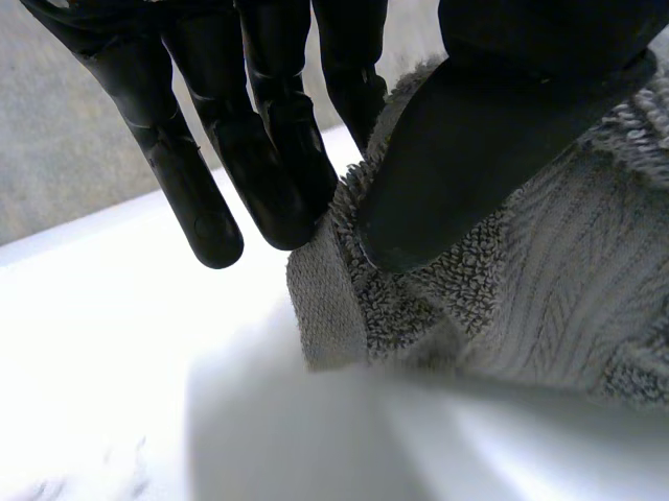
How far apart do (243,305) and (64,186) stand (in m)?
0.53

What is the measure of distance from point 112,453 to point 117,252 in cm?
30.8

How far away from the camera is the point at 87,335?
28.3 cm

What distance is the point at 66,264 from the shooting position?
452 millimetres

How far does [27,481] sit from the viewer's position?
0.17 m

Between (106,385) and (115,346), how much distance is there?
4.2 cm

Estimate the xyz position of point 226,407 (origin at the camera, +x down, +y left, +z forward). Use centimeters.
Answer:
(6.9, 4.9, 18.3)

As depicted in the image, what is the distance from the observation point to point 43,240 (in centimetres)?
58.5

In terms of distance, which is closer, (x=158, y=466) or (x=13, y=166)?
(x=158, y=466)

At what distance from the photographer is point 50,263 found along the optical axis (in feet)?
1.55

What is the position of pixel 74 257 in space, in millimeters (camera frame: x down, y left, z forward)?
(4, 299, 467)

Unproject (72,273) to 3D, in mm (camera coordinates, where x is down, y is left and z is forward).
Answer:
(20, 269, 416)

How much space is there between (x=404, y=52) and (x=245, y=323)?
66.2 cm

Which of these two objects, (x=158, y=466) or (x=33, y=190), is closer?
(x=158, y=466)

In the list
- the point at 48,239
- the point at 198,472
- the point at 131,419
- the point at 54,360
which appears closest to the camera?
the point at 198,472

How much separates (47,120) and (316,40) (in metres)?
0.43

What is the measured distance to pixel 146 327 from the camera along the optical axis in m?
0.27

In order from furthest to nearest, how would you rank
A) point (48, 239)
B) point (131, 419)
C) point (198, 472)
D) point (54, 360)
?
point (48, 239) → point (54, 360) → point (131, 419) → point (198, 472)

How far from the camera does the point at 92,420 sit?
0.20 metres

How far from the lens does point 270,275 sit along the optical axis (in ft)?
0.93

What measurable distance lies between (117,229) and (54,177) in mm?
195

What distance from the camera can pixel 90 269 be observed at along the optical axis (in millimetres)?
410

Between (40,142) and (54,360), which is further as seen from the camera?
(40,142)
